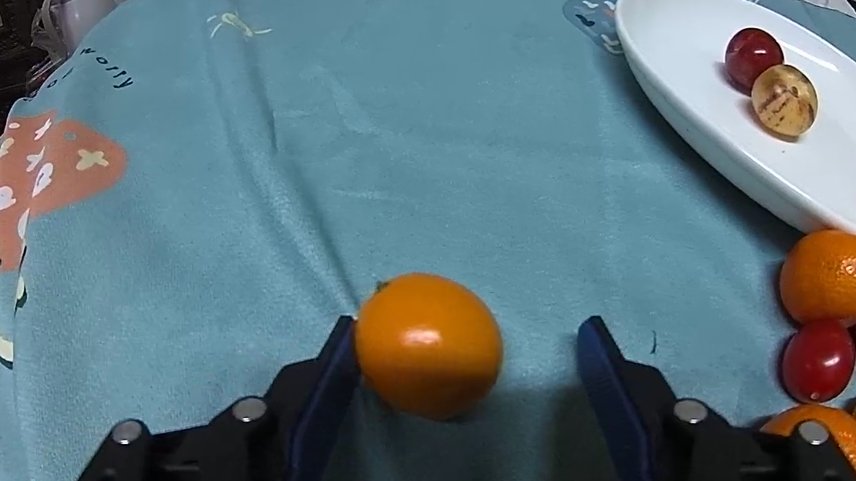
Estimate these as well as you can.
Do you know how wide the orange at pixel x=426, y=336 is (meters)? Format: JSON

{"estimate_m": 0.037}

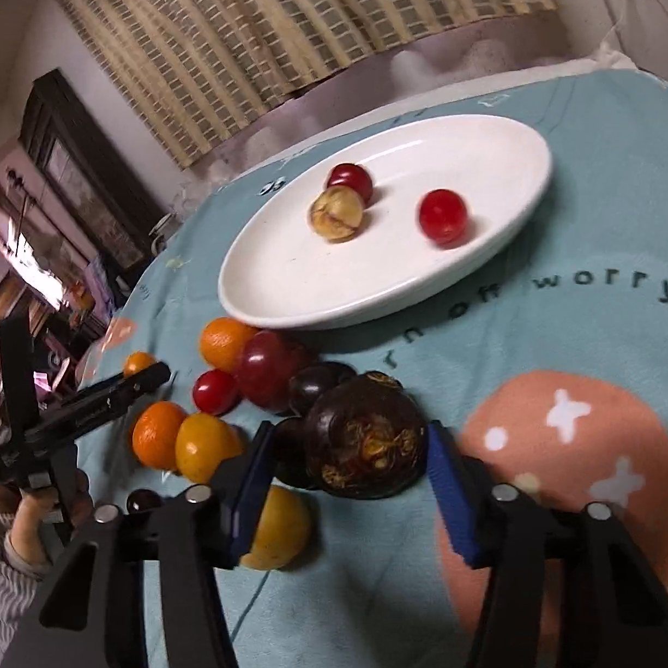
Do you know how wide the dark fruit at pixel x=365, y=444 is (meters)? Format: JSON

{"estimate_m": 0.043}

